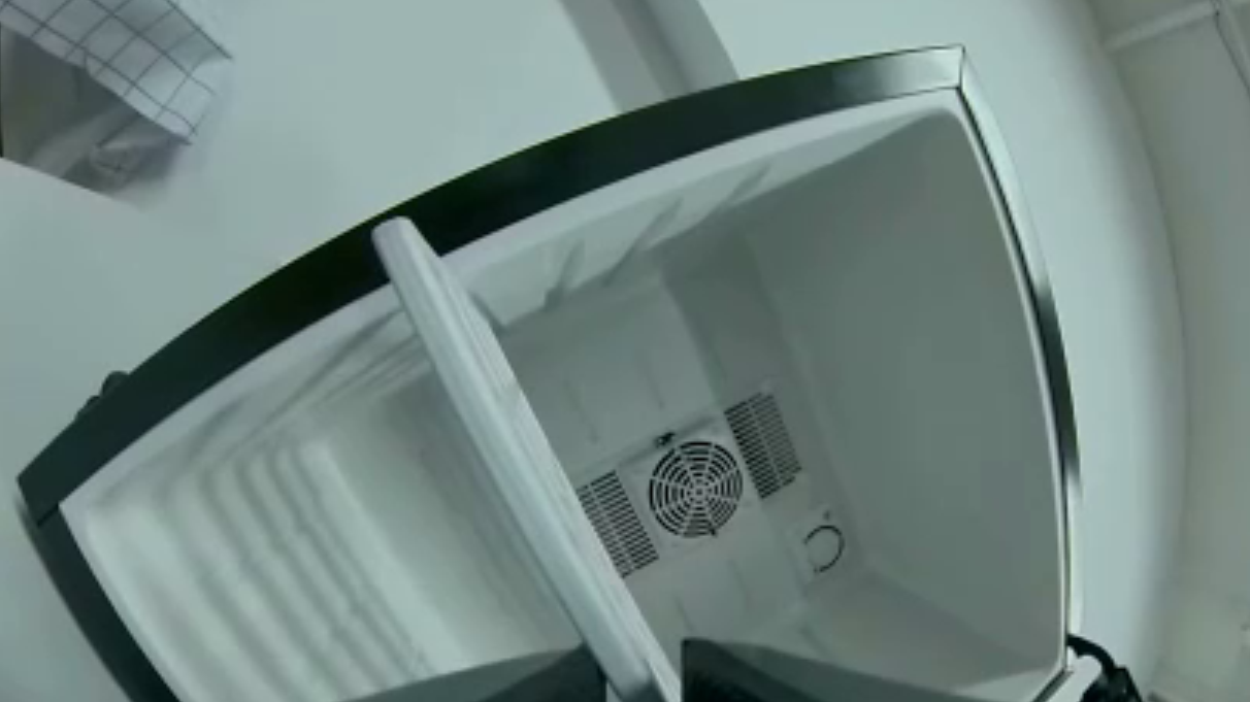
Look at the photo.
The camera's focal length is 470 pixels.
Edge to edge, the round fan grille near (700, 480) spans 7.9 centimeters.
